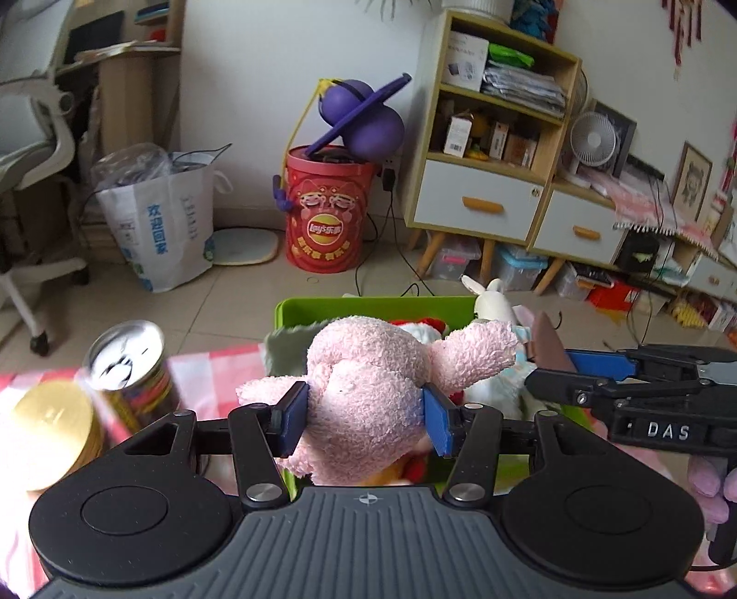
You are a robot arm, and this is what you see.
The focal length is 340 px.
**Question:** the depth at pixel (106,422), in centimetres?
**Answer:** Roughly 16.0 centimetres from the viewpoint.

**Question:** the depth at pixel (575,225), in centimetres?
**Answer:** Roughly 92.0 centimetres from the viewpoint.

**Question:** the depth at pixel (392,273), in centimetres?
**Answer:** Roughly 109.1 centimetres from the viewpoint.

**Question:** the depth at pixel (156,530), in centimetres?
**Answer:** Roughly 4.2 centimetres from the viewpoint.

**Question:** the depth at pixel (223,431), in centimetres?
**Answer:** Roughly 9.2 centimetres from the viewpoint.

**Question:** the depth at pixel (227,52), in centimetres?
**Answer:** Roughly 80.3 centimetres from the viewpoint.

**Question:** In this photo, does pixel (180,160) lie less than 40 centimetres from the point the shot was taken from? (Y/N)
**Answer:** N

